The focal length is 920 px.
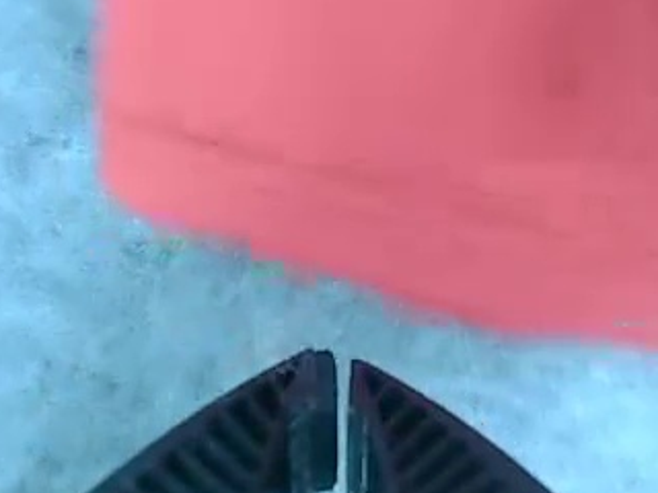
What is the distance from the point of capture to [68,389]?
231 mm

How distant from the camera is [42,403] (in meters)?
0.23

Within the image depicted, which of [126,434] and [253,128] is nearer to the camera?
[253,128]

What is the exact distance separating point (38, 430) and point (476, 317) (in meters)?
0.13

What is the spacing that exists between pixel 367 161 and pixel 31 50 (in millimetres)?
74

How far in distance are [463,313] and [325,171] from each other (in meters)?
0.04

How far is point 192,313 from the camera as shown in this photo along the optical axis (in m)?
0.21

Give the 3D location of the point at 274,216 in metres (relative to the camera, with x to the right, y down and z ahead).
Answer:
(-0.010, -0.005, 0.167)

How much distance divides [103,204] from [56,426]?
0.07 m

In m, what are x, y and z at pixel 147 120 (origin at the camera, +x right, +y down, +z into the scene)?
(-0.032, -0.022, 0.164)

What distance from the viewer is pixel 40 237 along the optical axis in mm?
210

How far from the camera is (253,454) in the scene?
11.2cm

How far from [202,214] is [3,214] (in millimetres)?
61

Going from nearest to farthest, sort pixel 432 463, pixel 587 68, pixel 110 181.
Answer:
pixel 432 463, pixel 587 68, pixel 110 181

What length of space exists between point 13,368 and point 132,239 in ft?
0.17

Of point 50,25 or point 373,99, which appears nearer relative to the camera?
point 373,99

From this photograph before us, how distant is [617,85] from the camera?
147mm

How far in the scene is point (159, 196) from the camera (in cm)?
17.0

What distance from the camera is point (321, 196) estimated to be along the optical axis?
16.4 centimetres

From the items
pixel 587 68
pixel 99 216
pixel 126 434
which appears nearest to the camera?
pixel 587 68

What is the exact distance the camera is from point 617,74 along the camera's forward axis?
0.480 feet

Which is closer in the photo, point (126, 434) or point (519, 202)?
point (519, 202)

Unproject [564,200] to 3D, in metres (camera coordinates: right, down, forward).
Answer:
(0.040, -0.008, 0.155)
